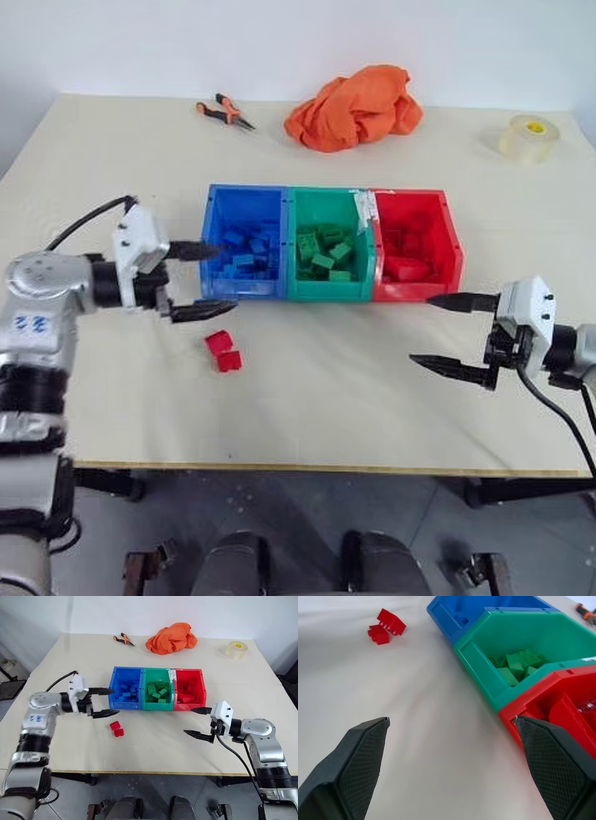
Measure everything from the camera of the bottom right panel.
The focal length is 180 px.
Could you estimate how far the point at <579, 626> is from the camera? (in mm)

265 mm

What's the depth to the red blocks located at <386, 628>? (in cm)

28.9 cm

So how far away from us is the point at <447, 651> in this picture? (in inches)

11.9 in

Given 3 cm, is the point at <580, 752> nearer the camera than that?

No

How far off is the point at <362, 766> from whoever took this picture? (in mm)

68 mm

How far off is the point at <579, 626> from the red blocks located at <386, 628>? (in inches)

11.3 in

